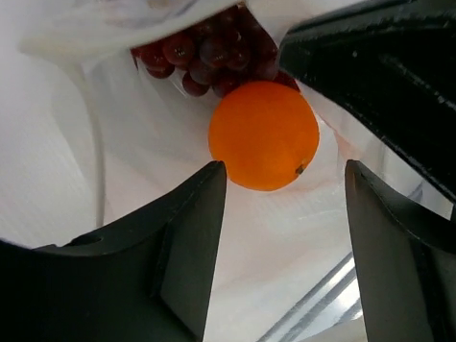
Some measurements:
Prompt: Should the end effector go left or right so it's aligned with the orange at [264, 129]? Tell me briefly.
Response: To reach the orange at [264, 129], the hand has to go left.

Prompt: Tell me the along-axis distance from the gripper's tips to the orange at [264, 129]. Give it in centimeters. Tell me briefly.
Response: Along the tool axis, the orange at [264, 129] sits beyond the tool tip by 6.2 cm.

